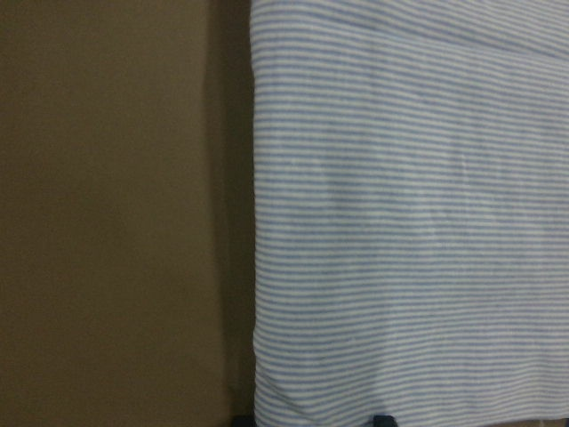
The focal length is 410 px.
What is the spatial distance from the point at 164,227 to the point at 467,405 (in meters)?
0.138

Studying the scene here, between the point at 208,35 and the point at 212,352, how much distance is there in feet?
0.352

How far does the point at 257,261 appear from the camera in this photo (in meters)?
0.141

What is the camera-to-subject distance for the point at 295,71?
0.442 feet

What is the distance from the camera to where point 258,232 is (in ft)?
0.455

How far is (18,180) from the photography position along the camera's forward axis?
12.6cm

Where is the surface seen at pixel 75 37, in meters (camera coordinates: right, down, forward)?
(-0.065, -0.055, 0.128)

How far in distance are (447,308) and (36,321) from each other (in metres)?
0.145

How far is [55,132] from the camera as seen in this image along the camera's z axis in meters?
0.128

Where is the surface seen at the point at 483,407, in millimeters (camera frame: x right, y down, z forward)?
(81, 78, 168)

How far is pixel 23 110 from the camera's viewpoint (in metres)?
0.125

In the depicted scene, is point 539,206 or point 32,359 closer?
point 32,359

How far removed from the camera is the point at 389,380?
154 mm

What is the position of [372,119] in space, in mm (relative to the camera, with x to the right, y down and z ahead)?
(31, -34, 144)

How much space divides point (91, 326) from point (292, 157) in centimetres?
8.5

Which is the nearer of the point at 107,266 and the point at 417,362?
the point at 107,266

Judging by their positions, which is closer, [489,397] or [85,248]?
[85,248]

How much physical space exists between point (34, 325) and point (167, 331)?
40 mm

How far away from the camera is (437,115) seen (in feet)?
0.509

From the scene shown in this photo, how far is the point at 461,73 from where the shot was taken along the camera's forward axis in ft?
0.518

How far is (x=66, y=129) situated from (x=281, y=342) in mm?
97
